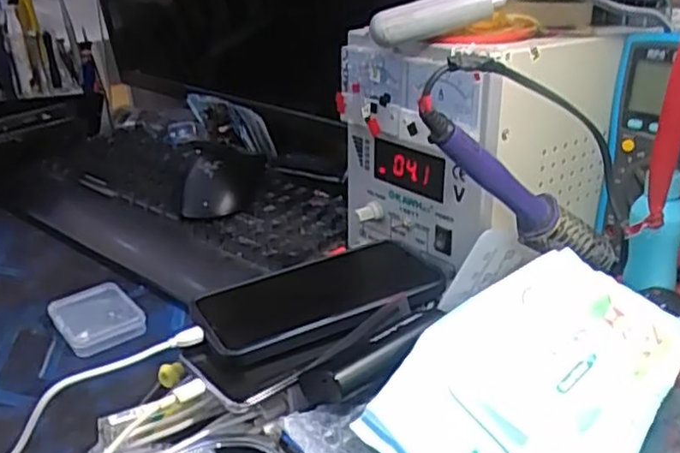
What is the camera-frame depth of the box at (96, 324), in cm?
51.9
